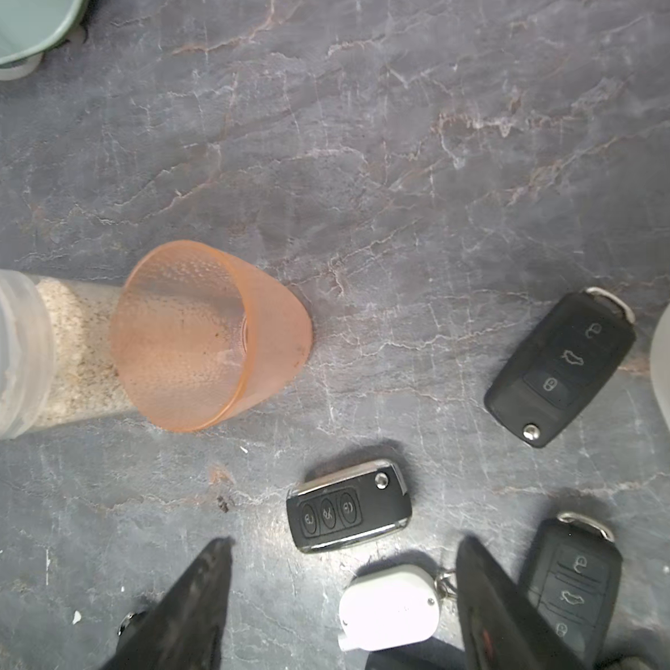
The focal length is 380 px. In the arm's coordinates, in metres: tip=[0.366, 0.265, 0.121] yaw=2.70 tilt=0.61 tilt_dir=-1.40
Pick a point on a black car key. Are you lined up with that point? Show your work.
Black car key: at (561, 366)
Where the gripper would land if lowered straight down: (426, 438)
Error right in the image ≈ 0.061 m
Error up in the image ≈ 0.038 m
Image right, in the arm's axes = (cos(yaw), sin(yaw)) = (cos(2.70), sin(2.70)) = (-0.904, 0.427)
Image up, in the arm's axes = (-sin(yaw), cos(yaw)) = (-0.427, -0.904)
Move = error right × image right + error up × image up = 0.061 × (-0.904, 0.427) + 0.038 × (-0.427, -0.904) = (-0.071, -0.008) m
Goal = tip + move = (0.366, 0.265) + (-0.071, -0.008) = (0.295, 0.257) m
Length of the move = √((-0.071)² + (-0.008)²) = 0.071 m
Lined up (within 0.02 m)? 0.071 ≥ 0.02, so no
